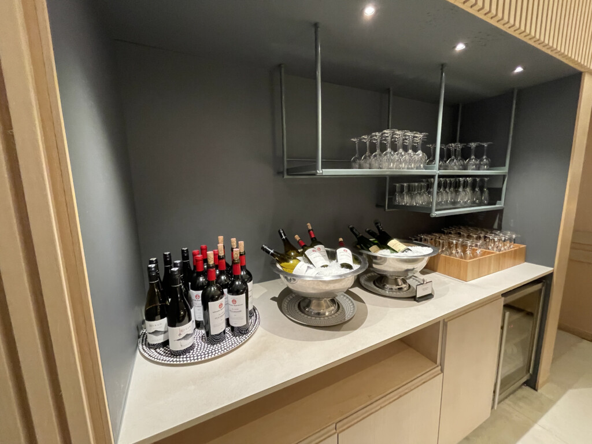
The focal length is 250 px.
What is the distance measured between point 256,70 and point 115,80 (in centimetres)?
64

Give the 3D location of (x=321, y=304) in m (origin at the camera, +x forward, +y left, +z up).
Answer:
(1.16, -0.12, -0.38)

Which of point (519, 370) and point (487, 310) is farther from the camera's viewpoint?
point (519, 370)

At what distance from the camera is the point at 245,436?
91cm

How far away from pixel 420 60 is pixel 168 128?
1.26m

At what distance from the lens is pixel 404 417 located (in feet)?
3.59

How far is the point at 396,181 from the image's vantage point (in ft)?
5.91

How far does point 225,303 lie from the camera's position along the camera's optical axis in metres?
1.03

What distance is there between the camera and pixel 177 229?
122cm

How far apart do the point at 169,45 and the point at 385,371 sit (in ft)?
5.70

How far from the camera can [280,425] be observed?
3.05 ft

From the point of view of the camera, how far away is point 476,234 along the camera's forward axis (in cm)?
178

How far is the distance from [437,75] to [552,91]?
30.1 inches

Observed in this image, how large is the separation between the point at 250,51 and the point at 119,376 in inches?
50.9

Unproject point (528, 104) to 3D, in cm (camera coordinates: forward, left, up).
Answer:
(165, -151, 76)

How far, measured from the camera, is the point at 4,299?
1.45 feet

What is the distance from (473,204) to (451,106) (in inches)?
33.8

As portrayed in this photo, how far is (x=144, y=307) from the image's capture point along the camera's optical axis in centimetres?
112

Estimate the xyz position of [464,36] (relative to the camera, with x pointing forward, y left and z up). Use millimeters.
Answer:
(1062, -703, 776)

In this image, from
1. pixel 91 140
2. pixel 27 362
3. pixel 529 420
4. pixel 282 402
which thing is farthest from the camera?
pixel 529 420

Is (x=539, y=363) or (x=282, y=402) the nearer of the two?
(x=282, y=402)

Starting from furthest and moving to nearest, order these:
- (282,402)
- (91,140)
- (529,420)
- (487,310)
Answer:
(529,420) > (487,310) > (282,402) > (91,140)

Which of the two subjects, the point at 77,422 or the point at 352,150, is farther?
the point at 352,150
